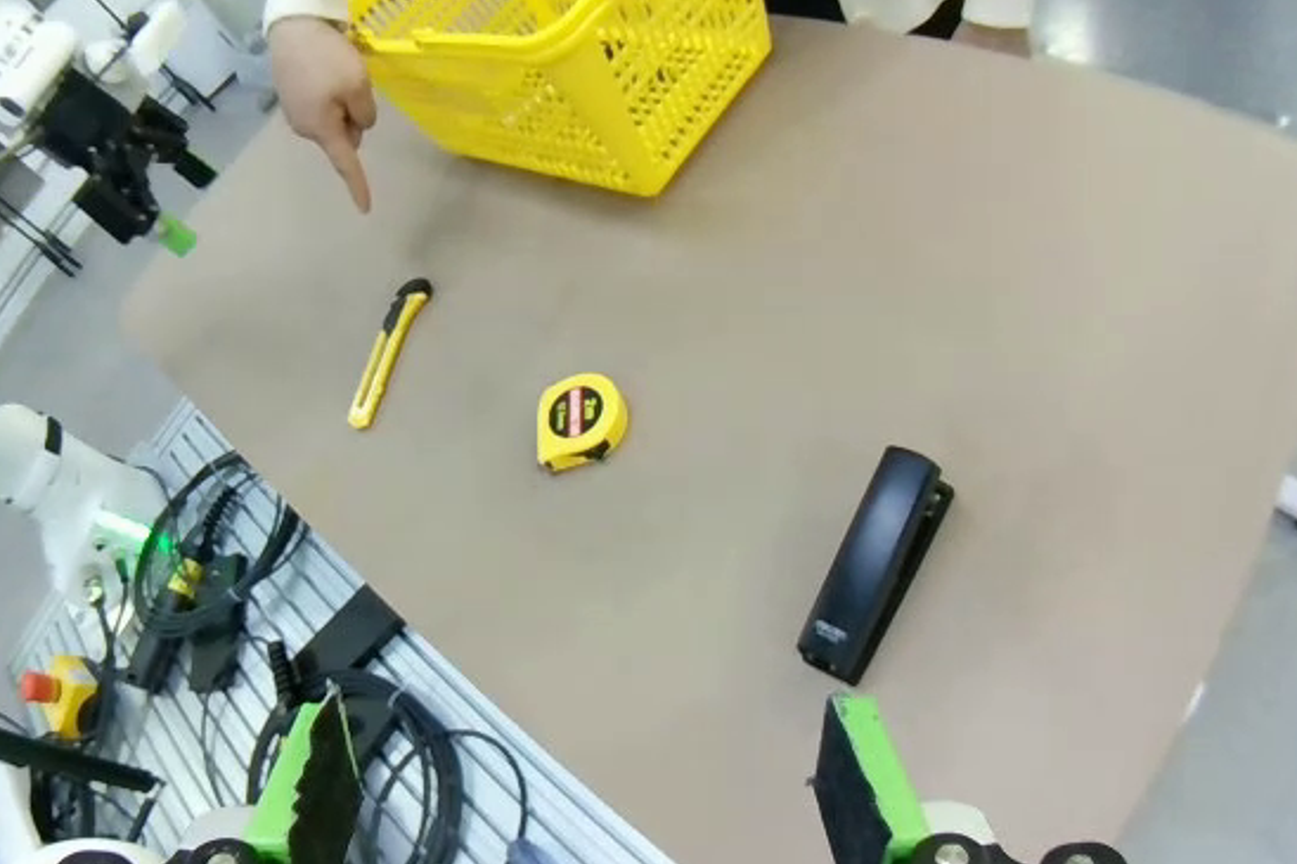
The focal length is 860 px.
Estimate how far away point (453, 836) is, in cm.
62.0
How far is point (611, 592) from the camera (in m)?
0.50
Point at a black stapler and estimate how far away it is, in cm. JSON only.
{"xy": [874, 562], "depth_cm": 39.0}
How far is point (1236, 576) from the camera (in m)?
0.33
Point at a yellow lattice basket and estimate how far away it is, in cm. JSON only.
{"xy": [576, 15], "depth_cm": 46.9}
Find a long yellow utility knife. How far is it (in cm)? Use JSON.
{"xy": [386, 353], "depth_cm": 68.7}
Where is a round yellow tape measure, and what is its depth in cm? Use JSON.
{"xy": [581, 420], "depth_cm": 54.4}
